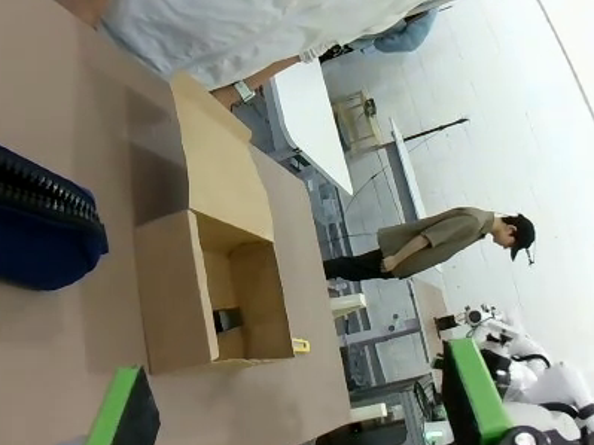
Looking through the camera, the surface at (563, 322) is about 3.74m away.
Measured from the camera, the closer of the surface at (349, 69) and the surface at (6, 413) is the surface at (6, 413).
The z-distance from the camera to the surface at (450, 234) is 2.68m.
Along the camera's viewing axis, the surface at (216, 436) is 0.68m out.
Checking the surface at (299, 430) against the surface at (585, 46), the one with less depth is the surface at (299, 430).
